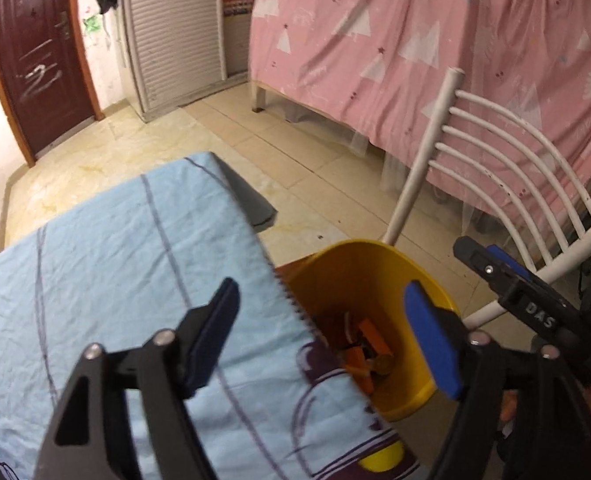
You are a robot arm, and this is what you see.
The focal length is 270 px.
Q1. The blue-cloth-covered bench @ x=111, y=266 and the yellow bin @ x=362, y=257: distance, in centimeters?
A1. Roughly 32.0cm in a straight line.

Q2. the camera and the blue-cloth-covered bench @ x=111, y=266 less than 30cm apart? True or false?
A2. true

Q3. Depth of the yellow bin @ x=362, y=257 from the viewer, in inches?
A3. Its depth is about 15.2in.

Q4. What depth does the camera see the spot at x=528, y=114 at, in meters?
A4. It's roughly 0.696m from the lens.

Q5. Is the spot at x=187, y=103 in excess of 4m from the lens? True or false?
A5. false

